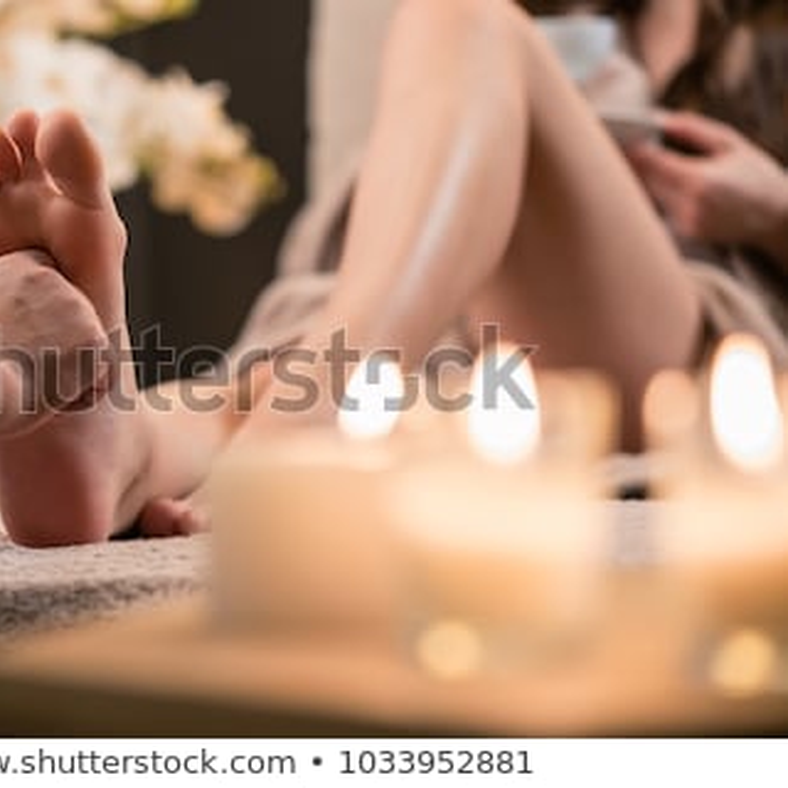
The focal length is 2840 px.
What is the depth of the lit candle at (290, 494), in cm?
119.9
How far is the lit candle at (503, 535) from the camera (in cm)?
117.4
